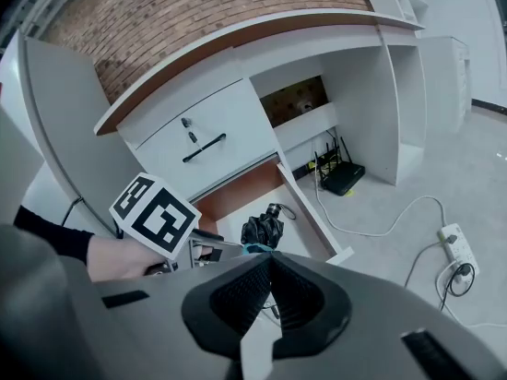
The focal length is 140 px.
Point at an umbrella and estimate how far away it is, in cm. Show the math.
Location: (262, 231)
Endpoints: (248, 219), (283, 231)
Size in the image = √((283 - 248)² + (231 - 219)²) = 37 px
True size ≈ 9.4 cm
Depth = focal length · true size / size in the image = 140 · 9.4 / 37 = 35.6 cm
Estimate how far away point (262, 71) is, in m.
0.266
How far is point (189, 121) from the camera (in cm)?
25.0
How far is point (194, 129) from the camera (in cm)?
26.7
